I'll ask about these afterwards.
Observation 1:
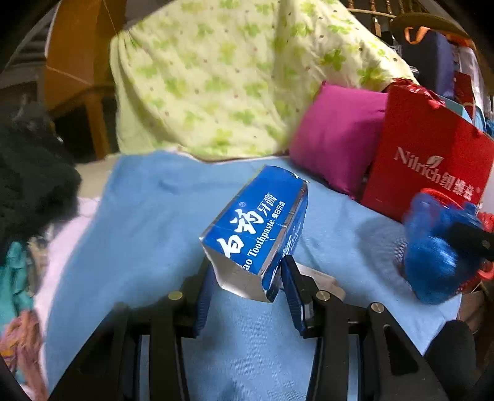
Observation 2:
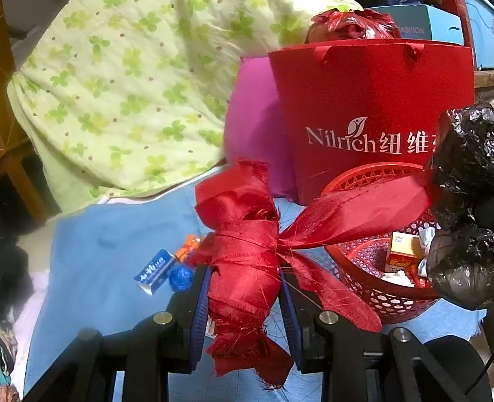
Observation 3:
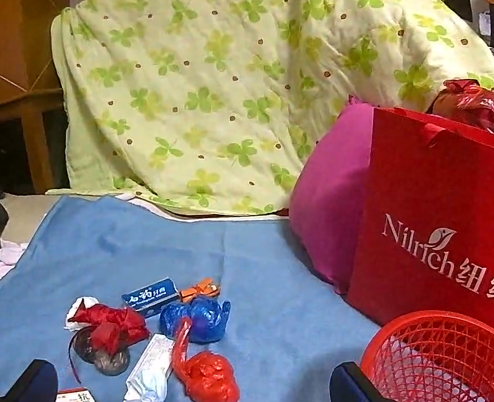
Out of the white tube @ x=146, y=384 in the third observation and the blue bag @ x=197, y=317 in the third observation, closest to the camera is the white tube.
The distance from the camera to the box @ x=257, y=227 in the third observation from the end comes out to 103mm.
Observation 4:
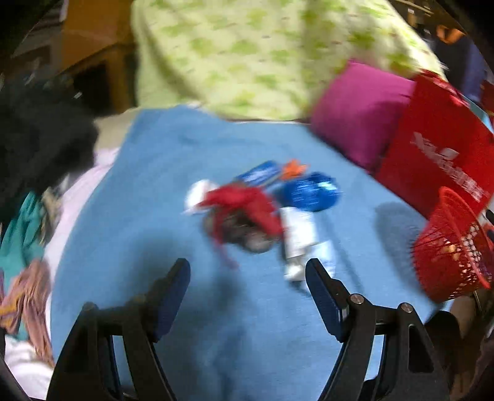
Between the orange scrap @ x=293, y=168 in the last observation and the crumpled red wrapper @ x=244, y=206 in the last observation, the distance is 182mm.
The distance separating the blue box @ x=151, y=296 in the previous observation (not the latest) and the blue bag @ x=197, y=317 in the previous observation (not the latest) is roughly 113mm.
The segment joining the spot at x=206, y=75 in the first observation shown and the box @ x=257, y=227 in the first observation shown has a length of 943mm.
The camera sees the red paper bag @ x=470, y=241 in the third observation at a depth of 306mm.
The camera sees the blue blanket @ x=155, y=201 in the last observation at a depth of 346mm.
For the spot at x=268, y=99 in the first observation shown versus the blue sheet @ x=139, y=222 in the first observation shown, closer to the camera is the blue sheet @ x=139, y=222 in the first observation shown.
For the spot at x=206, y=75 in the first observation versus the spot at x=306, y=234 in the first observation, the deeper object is the spot at x=206, y=75 in the first observation.
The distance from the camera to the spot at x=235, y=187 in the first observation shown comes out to 514mm.
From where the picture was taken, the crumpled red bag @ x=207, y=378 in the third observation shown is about 325mm away.
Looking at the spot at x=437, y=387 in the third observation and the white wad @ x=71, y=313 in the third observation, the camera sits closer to the spot at x=437, y=387 in the third observation.
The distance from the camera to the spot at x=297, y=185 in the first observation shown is 135mm.
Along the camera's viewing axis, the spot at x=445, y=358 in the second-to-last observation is 324mm out.
